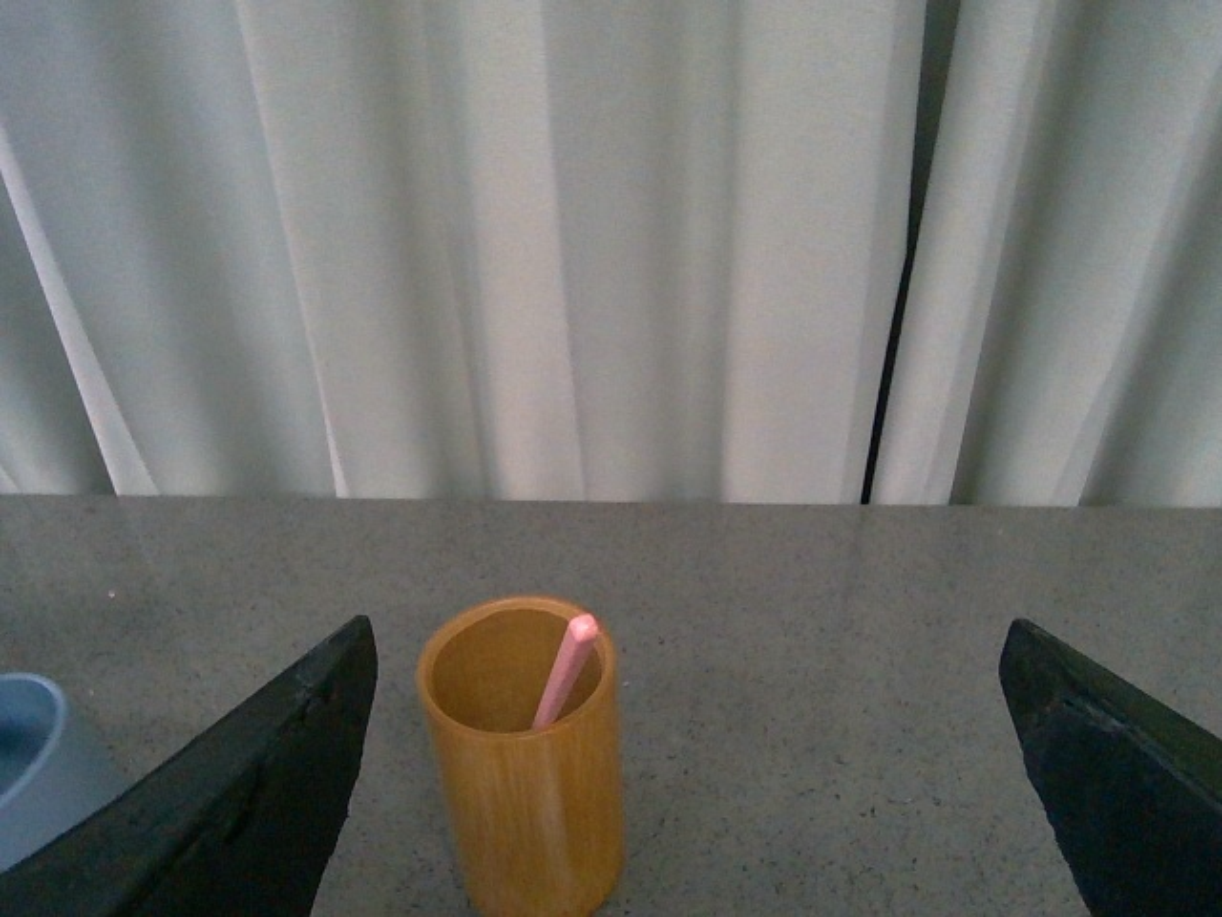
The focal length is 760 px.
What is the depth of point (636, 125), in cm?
50.0
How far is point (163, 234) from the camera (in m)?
0.56
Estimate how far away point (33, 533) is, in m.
0.61
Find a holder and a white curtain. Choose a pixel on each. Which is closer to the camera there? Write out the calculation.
Holder: at (526, 784), depth ≈ 28.0 cm
White curtain: at (575, 251), depth ≈ 53.4 cm
Compare the depths: 28.0 < 53.4
Closer to the camera: holder
